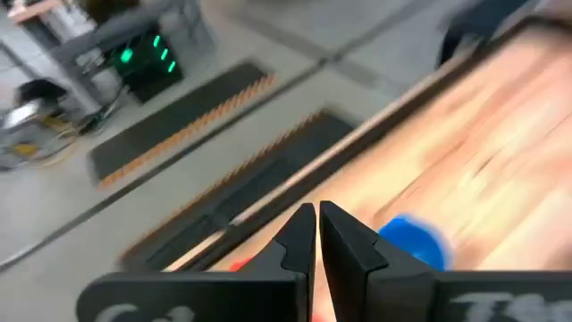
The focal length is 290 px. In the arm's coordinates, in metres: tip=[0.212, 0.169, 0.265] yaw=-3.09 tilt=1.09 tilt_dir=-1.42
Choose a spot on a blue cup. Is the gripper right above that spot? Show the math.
Blue cup: pixel (411, 241)
Spot straight below the gripper: below the picture
Gap right in the picture ~ 0.090 m
Gap up in the picture ~ 0.106 m
Picture right, in the arm's axes = (cos(yaw), sin(yaw)) = (cos(-3.09), sin(-3.09)) = (-0.999, -0.052)
Picture up, in the arm's axes = (-sin(yaw), cos(yaw)) = (0.052, -0.999)
Move = gap right * picture right + gap up * picture up = 0.090 * (-0.999, -0.052) + 0.106 * (0.052, -0.999) = (-0.084, -0.111) m
New position = tip + move = (0.212, 0.169) + (-0.084, -0.111) = (0.128, 0.058) m
Distance to move = sqrt((-0.084)**2 + (-0.111)**2) = 0.139 m
Lined up (within 0.02 m)? 0.139 >= 0.02, so no
